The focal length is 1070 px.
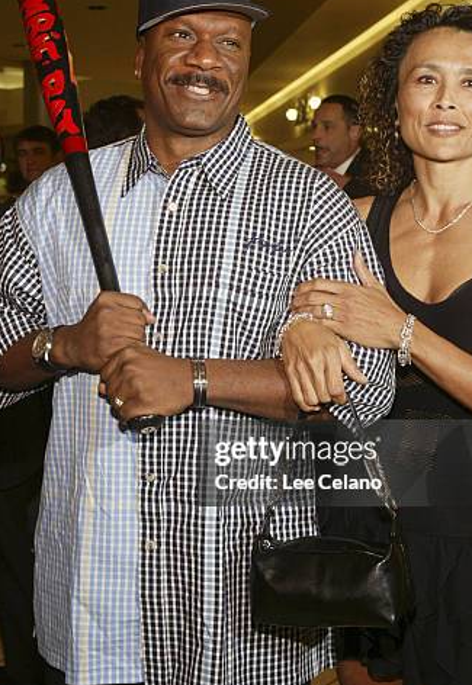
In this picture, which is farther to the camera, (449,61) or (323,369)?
(449,61)

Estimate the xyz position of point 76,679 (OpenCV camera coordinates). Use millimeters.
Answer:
(-237, 502, 1603)

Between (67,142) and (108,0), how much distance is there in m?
10.6

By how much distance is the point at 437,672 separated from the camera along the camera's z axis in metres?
1.80

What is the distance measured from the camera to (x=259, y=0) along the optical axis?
39.2 feet

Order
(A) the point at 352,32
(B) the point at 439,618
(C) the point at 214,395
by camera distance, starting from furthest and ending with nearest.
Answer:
(A) the point at 352,32 > (B) the point at 439,618 > (C) the point at 214,395

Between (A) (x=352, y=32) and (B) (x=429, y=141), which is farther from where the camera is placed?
(A) (x=352, y=32)

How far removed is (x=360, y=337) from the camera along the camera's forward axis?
5.23 feet

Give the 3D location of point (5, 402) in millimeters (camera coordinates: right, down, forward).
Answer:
(-382, 100, 1776)

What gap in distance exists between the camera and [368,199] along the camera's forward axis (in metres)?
2.16

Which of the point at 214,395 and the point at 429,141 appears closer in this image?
the point at 214,395

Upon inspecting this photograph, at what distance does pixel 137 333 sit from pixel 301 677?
0.60m

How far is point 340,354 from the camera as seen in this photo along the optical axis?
1.53m

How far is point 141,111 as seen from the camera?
3.59 meters

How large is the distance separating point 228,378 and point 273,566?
0.28 metres

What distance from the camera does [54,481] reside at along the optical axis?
1697 millimetres

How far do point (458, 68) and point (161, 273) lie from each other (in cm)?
71

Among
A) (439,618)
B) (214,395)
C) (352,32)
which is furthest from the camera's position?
(352,32)

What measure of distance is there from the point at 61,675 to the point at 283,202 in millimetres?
809

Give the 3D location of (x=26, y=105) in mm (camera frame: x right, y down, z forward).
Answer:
(-3083, -3500, 15685)

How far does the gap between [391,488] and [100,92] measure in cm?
1828

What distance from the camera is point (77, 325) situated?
1.55m

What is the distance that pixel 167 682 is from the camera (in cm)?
160
